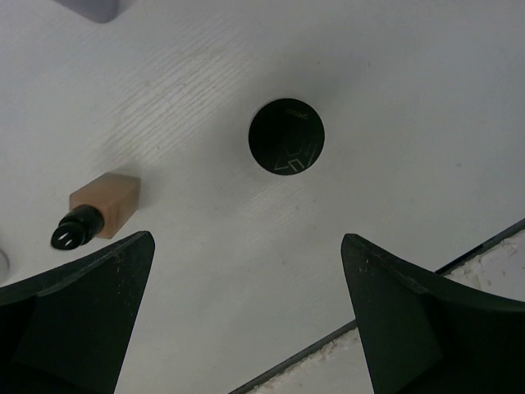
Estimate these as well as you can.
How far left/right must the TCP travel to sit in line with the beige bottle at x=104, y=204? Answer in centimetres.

Should be 10 centimetres left.

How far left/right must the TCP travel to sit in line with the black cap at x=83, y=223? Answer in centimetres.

Should be 11 centimetres left.

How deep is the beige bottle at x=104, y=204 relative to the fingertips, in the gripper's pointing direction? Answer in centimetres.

6 centimetres.

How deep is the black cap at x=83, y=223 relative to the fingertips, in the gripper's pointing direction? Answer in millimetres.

About 36 millimetres.

